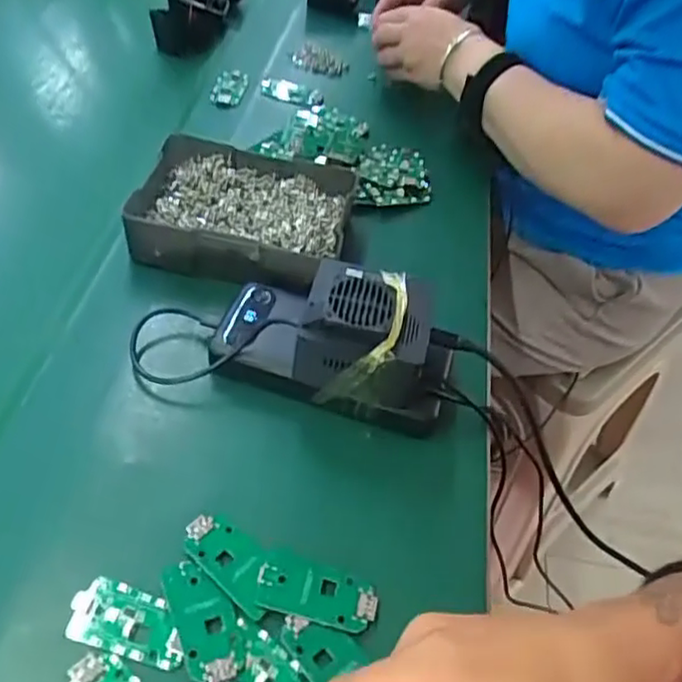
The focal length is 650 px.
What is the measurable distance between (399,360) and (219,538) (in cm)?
14.1

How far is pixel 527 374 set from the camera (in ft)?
2.551

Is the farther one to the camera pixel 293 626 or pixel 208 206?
pixel 208 206

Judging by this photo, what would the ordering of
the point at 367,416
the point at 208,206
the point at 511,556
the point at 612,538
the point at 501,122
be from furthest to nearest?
the point at 612,538
the point at 511,556
the point at 501,122
the point at 208,206
the point at 367,416

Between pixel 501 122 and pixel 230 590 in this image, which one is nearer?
pixel 230 590

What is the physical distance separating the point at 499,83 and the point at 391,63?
0.171 meters

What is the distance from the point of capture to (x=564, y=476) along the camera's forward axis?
85.7cm

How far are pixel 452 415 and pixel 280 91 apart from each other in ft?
1.420

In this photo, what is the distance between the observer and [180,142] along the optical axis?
0.538 meters

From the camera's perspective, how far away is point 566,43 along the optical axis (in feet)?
1.807

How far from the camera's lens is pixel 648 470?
4.046 ft

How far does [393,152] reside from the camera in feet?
2.020

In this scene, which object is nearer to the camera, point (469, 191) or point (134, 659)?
point (134, 659)

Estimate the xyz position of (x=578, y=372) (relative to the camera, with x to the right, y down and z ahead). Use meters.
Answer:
(0.286, 0.038, 0.782)

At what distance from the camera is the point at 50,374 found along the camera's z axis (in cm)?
46.6

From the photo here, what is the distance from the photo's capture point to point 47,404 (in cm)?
46.0

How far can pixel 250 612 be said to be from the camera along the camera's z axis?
1.105 feet

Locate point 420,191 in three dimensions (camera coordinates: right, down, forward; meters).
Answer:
(0.072, -0.136, 0.594)

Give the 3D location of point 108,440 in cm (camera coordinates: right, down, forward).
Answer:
(-16.1, 6.9, 45.0)

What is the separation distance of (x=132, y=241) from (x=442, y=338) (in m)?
0.237

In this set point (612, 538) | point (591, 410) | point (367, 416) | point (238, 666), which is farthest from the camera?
point (612, 538)

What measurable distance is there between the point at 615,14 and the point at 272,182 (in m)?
0.300

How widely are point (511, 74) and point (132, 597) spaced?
0.500m
